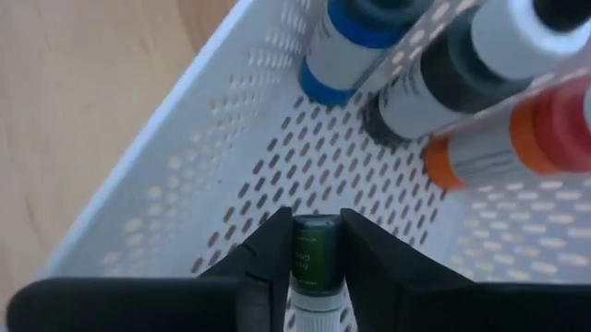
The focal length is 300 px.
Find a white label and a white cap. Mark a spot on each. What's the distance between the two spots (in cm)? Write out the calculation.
White label: at (416, 114), depth ≈ 13.0 cm
White cap: at (317, 309), depth ≈ 9.7 cm
Offset across the image ≈ 8.3 cm
Depth offset = 13.0 - 9.7 = 3.3 cm
Distance = sqrt(offset across the image^2 + depth offset^2) = sqrt(8.3^2 + 3.3^2) = 8.9 cm
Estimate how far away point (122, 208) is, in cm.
7.9
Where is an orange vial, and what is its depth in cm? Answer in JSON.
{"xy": [530, 141], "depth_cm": 11.3}
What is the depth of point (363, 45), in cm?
11.3
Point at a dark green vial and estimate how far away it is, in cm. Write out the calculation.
Position in the image: (317, 268)
Edges: (317, 215), (317, 296)
Apparent span = 296 - 215 = 81 px
Actual span ≈ 2.5 cm
Depth = focal length * actual span / apparent span = 300 * 2.5 / 81 = 9.3 cm
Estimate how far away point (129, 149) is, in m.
0.072
